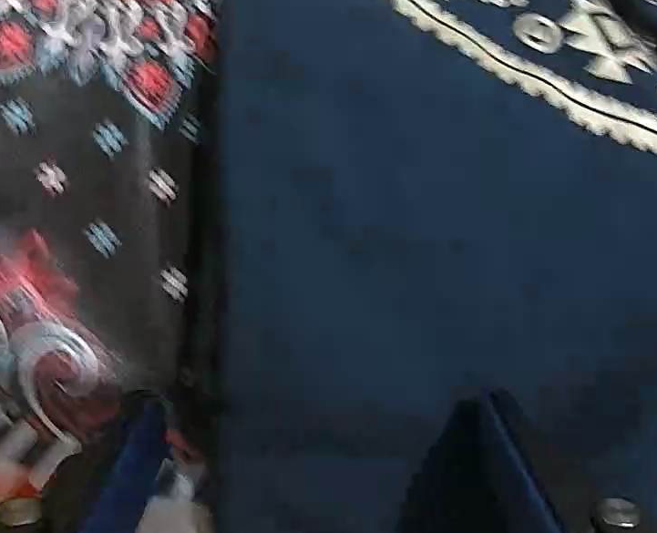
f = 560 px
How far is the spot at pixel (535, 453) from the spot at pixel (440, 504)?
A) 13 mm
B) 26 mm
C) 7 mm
B
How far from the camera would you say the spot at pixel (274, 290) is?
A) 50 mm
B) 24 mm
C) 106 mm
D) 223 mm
C
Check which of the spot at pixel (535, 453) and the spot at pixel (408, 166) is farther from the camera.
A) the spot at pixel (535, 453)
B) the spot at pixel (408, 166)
B
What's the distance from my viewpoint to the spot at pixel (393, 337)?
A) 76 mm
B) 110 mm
B
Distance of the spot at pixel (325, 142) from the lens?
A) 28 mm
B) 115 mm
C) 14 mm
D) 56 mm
B
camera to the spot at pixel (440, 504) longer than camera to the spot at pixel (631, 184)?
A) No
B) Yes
A
